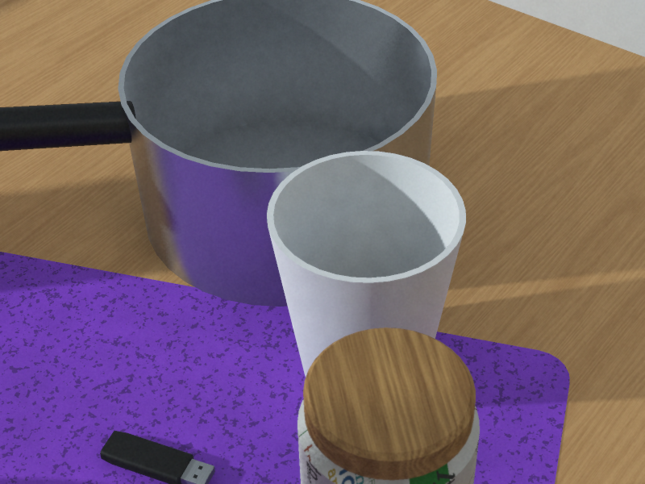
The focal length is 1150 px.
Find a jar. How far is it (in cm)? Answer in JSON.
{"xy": [388, 412], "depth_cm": 40.9}
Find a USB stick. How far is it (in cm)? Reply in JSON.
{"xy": [155, 460], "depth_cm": 53.7}
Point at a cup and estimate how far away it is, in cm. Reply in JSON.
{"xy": [364, 239], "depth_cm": 57.6}
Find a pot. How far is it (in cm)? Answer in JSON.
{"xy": [246, 116], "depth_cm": 72.8}
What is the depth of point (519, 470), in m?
0.537
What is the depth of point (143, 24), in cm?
83.0
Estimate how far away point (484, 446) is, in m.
0.548
